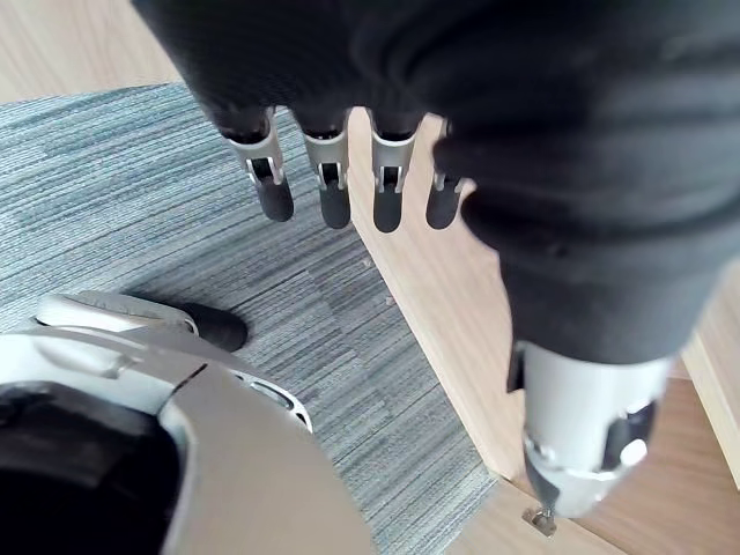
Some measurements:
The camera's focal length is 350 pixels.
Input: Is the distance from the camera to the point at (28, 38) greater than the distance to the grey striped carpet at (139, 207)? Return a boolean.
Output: False
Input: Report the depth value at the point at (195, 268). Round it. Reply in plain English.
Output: By my estimate, the point at (195, 268) is 22 in from the camera.
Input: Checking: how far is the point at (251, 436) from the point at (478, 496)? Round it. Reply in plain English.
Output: The vector from the point at (251, 436) to the point at (478, 496) has a length of 29 in.
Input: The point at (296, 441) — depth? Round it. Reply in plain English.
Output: The range from the camera to the point at (296, 441) is 4 in.
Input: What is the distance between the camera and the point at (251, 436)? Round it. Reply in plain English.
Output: The distance from the camera to the point at (251, 436) is 4 in.
